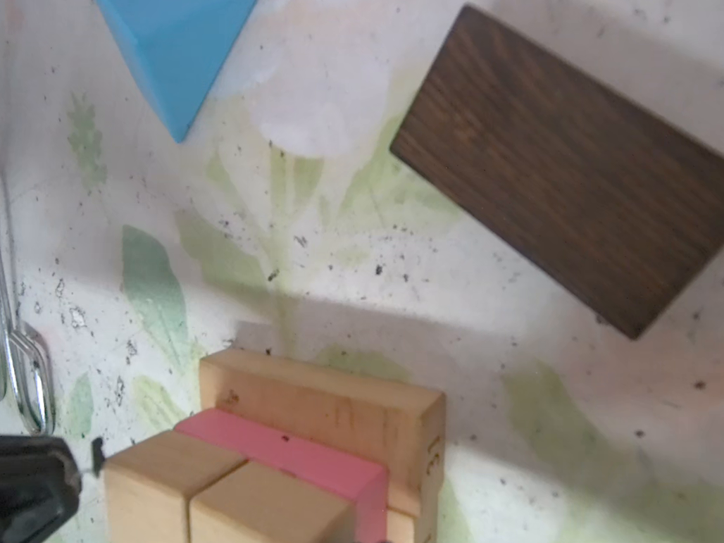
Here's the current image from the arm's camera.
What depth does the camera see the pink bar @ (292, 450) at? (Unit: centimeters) approx. 11.7cm
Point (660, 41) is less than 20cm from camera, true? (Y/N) Y
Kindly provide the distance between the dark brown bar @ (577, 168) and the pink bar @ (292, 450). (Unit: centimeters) approx. 8.7cm
